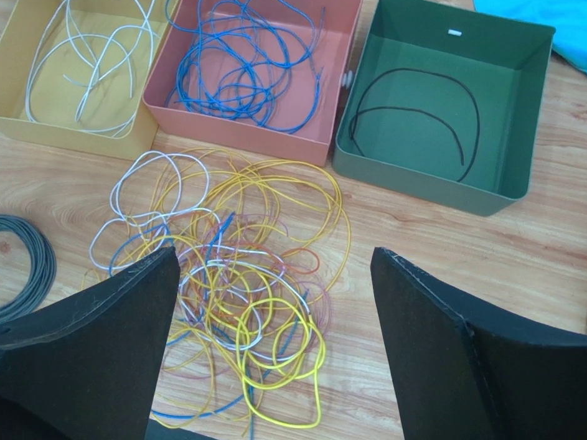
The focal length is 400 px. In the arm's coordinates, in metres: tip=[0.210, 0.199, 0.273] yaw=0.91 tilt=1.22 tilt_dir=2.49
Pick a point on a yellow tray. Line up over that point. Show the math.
Yellow tray: at (60, 138)
Going straight down, the gripper lands at: (284, 318)
Gap right in the image ≈ -0.240 m
Gap up in the image ≈ 0.186 m
Image right, in the arm's axes = (cos(yaw), sin(yaw)) = (cos(0.91), sin(0.91)) = (0.614, 0.790)
Image up, in the arm's axes = (-sin(yaw), cos(yaw)) = (-0.790, 0.614)
Move = gap right × image right + gap up × image up = -0.240 × (0.614, 0.790) + 0.186 × (-0.790, 0.614) = (-0.294, -0.075) m
New position = tip + move = (0.210, 0.199) + (-0.294, -0.075) = (-0.084, 0.124) m
Distance to move = √((-0.294)² + (-0.075)²) = 0.303 m
Lined up already (within 0.02 m)? 0.303 ≥ 0.02, so no
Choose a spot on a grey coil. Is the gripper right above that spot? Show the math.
Grey coil: at (43, 263)
Going straight down, the gripper lands at: (284, 318)
Gap right in the image ≈ -0.245 m
Gap up in the image ≈ 0.054 m
Image right, in the arm's axes = (cos(yaw), sin(yaw)) = (cos(0.91), sin(0.91)) = (0.614, 0.790)
Image up, in the arm's axes = (-sin(yaw), cos(yaw)) = (-0.790, 0.614)
Move = gap right × image right + gap up × image up = -0.245 × (0.614, 0.790) + 0.054 × (-0.790, 0.614) = (-0.193, -0.160) m
New position = tip + move = (0.210, 0.199) + (-0.193, -0.160) = (0.017, 0.039) m
Distance to move = √((-0.193)² + (-0.160)²) = 0.251 m
Lined up (within 0.02 m)? 0.251 ≥ 0.02, so no
